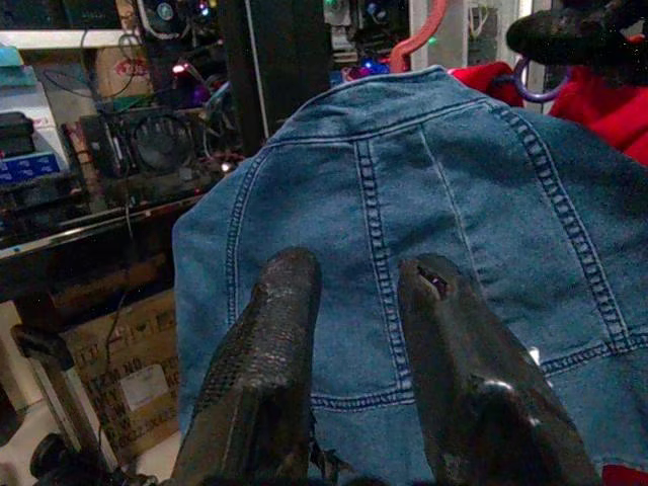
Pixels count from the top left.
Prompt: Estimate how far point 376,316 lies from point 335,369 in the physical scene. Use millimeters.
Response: I get 53 millimeters.

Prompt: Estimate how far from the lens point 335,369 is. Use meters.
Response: It's 0.315 meters away.

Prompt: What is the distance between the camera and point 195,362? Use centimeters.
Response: About 35.8 centimeters from the camera.

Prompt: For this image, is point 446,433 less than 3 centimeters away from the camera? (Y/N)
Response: N

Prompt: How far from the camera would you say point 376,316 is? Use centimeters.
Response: It's roughly 30.3 centimeters from the lens.

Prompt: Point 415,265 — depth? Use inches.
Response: 3.6 inches, roughly.

